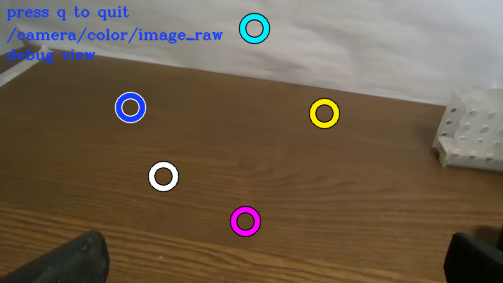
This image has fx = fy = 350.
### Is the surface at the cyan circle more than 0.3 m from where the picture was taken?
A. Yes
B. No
A. Yes

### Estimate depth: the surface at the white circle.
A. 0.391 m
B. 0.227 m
A. 0.391 m

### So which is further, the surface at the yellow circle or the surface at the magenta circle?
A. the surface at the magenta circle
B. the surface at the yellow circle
B. the surface at the yellow circle

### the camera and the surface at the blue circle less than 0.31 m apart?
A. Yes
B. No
B. No

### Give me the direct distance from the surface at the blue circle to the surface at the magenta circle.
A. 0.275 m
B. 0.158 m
A. 0.275 m

